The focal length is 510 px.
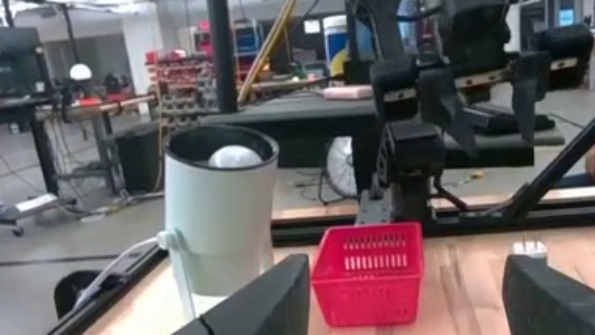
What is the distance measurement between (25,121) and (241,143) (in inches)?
151.84

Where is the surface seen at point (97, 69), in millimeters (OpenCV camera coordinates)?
(-1683, -831, 4621)

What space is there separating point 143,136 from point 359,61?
3.19 metres

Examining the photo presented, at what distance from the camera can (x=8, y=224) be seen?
12.796 ft

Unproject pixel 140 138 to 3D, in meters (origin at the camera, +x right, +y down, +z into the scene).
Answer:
(-1.176, -0.215, 4.054)

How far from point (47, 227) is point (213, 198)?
385.0 cm

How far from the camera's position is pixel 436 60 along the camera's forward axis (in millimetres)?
420

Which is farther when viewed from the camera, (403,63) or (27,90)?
(27,90)

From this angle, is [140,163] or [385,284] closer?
[385,284]

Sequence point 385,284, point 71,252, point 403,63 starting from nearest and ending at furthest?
point 403,63 → point 385,284 → point 71,252

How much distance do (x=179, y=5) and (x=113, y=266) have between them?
425.6cm

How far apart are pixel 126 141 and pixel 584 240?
381.4 centimetres

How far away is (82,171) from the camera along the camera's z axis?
4.29 metres

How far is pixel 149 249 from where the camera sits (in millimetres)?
684

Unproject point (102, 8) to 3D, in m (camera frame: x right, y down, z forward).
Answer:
(-1.610, -1.328, 4.541)

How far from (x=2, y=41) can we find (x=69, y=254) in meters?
1.62

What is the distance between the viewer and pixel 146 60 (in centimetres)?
463.7

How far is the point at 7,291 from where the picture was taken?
9.443 feet

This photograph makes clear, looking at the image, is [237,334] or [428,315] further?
[428,315]

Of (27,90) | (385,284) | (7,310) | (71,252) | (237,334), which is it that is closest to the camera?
(237,334)

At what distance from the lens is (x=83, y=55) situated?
459.4cm

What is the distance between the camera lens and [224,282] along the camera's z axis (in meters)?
0.51

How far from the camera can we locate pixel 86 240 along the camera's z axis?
11.495 ft
